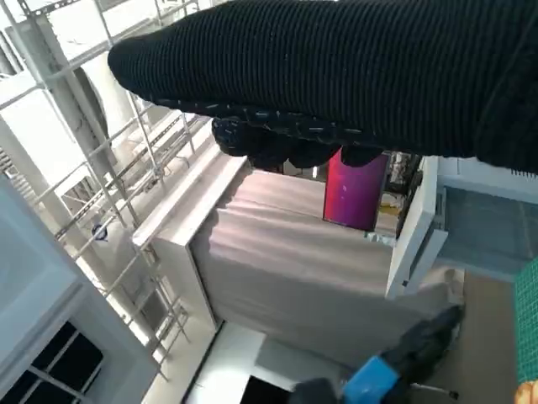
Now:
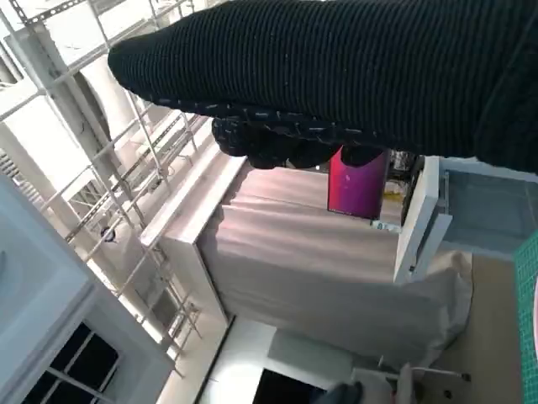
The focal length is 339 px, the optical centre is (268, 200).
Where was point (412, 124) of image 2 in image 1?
on the gripper
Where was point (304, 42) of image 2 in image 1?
moved
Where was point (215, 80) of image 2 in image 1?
on the gripper
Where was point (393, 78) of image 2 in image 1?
on the gripper
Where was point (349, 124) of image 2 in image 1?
on the gripper
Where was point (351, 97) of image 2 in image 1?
on the gripper
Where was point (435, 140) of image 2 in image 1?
on the gripper
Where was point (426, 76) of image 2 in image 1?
on the gripper
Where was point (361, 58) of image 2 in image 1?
on the gripper
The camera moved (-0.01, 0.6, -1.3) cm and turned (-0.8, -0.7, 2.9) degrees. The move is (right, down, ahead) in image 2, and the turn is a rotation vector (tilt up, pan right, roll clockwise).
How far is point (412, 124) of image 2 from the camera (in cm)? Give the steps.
In image 1: it moves with the camera, so can't triangulate
Depth by eye ≈ 6.1 cm
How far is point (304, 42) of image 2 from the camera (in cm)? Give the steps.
In image 1: it moved, so can't triangulate
Depth by eye ≈ 6.3 cm
